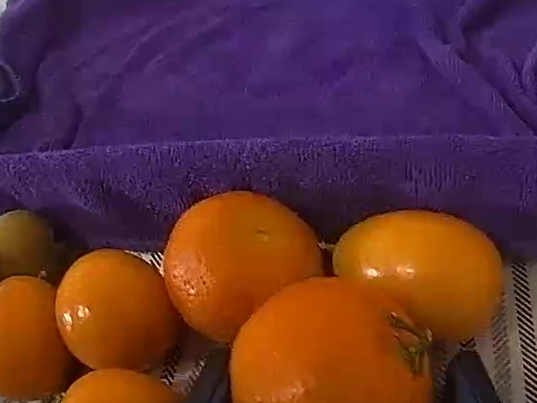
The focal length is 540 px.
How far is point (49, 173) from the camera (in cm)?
15.0
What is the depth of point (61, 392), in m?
0.132
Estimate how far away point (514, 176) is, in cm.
12.7
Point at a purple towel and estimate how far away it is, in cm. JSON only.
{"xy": [334, 68], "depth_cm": 21.1}
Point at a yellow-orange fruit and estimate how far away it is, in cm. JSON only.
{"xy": [422, 275], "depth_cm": 11.8}
